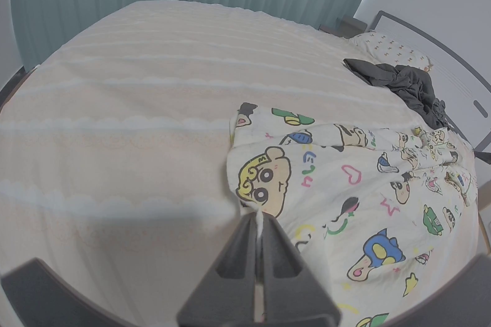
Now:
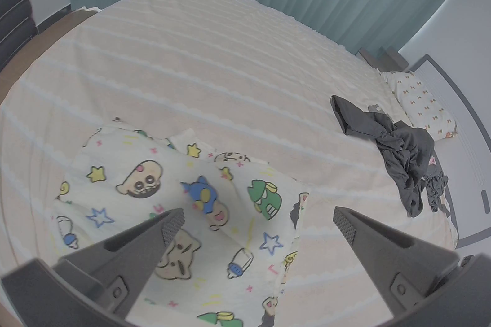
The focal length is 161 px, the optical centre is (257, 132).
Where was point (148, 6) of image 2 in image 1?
[131, 20]
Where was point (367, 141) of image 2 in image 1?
[384, 87]
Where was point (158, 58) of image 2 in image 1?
[192, 51]
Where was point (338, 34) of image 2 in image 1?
[298, 16]
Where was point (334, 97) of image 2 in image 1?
[346, 60]
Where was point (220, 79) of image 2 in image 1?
[267, 60]
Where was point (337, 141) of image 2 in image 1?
[372, 91]
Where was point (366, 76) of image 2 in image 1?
[343, 44]
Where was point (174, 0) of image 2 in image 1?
[152, 12]
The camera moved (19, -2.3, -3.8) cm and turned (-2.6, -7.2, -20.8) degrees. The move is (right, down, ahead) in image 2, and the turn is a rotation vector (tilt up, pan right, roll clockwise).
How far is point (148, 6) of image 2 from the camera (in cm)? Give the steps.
Same point in image 1: (131, 20)
Lens distortion: too large to triangulate
Depth ≈ 40.4 cm
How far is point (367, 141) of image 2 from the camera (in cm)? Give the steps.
Same point in image 1: (384, 87)
Lens distortion: too large to triangulate
Depth ≈ 43.3 cm
